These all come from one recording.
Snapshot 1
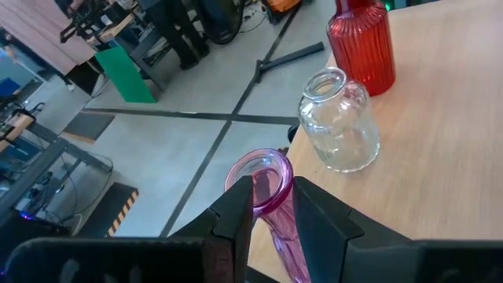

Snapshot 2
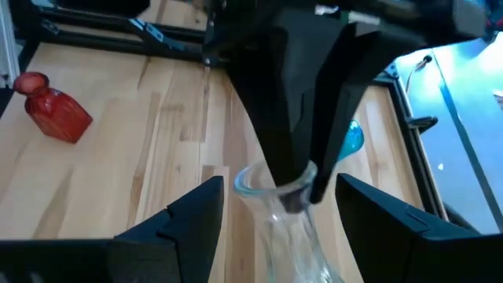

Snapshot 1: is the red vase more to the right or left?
right
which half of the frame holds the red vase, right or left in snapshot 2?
left
